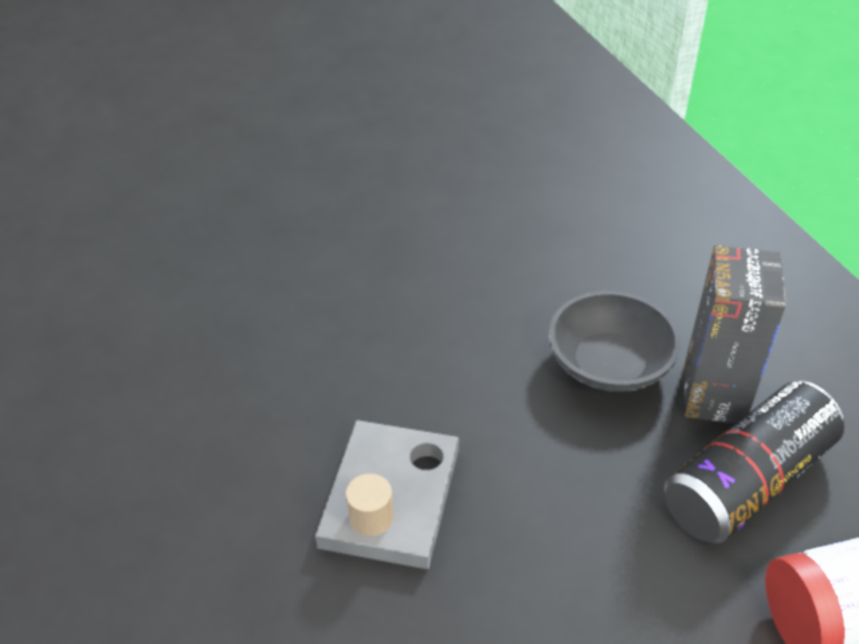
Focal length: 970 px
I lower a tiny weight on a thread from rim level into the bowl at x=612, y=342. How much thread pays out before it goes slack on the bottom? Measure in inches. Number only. 1.0
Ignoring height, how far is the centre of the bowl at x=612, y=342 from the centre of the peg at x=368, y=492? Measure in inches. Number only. 9.3
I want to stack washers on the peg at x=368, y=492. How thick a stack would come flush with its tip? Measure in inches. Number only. 1.1
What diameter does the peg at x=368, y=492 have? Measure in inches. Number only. 1.2
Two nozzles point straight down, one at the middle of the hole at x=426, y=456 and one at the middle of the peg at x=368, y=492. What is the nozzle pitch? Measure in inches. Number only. 2.5
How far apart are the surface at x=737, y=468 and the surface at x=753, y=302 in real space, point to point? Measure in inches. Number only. 4.3
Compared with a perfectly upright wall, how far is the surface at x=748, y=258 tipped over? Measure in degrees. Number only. 90
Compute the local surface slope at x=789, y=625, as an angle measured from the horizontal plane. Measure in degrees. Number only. 90
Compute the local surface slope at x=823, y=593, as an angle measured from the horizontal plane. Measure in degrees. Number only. 15
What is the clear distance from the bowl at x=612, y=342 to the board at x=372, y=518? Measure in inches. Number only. 3.9
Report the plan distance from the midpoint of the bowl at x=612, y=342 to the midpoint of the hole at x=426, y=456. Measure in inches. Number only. 7.0
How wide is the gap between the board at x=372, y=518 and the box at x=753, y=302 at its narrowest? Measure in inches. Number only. 6.8
